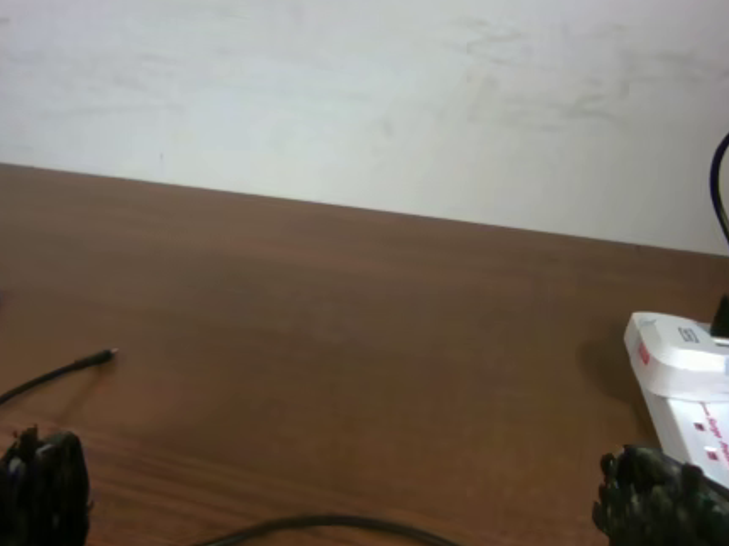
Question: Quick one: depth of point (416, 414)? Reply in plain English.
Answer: That's 35.0 cm.

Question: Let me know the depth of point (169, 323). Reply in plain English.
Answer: Close to 41.7 cm.

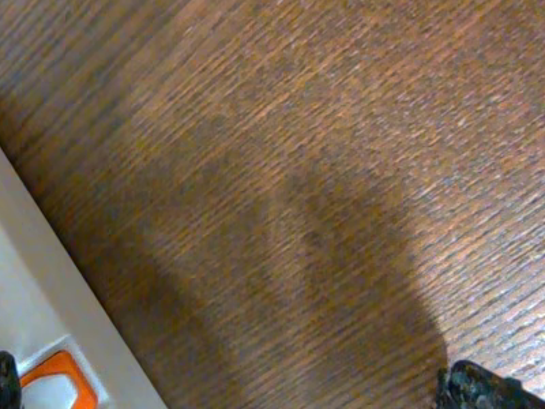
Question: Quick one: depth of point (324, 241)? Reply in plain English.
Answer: That's 10.7 cm.

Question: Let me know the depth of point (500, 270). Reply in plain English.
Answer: Close to 10.0 cm.

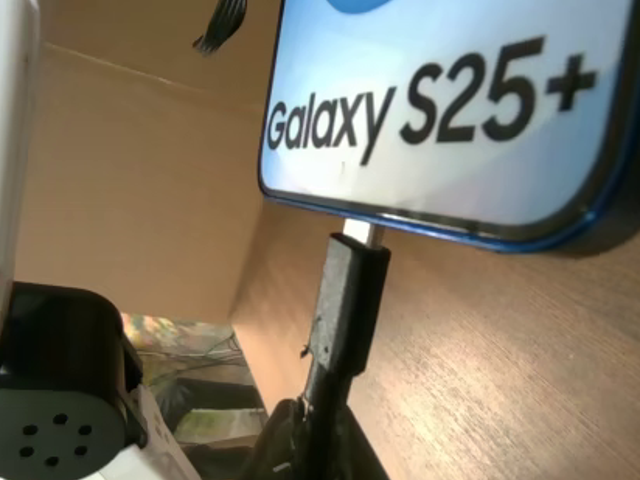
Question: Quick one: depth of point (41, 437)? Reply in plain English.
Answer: That's 24.0 cm.

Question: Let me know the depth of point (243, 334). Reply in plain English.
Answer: Close to 86.2 cm.

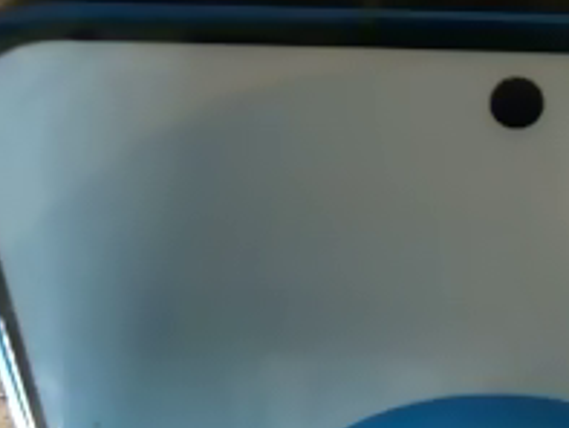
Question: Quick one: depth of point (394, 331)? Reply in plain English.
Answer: That's 6.4 cm.

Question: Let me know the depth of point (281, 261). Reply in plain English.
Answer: Close to 6.3 cm.

